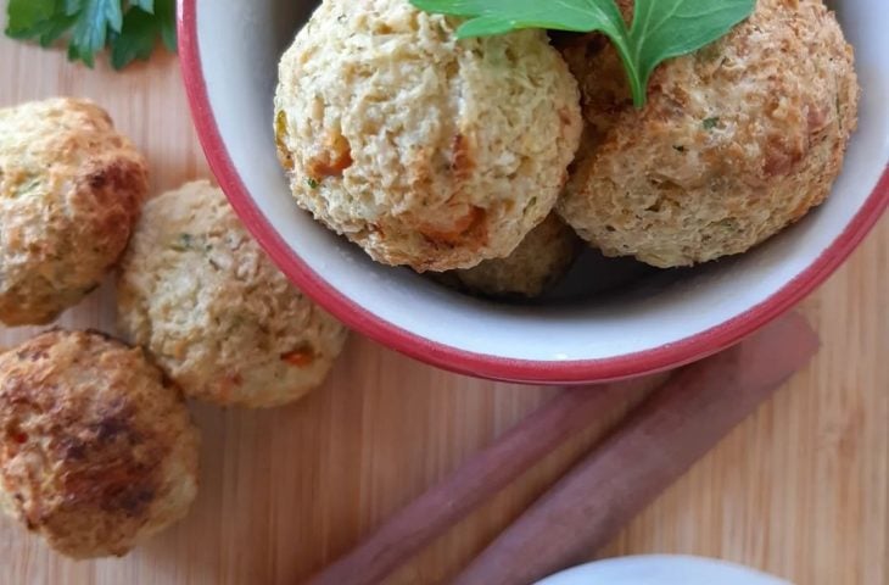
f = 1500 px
### How far off is the baked cauliflower ball near (221, 306) from whoever took this picture, in inches? A rough figure will do.
10 in

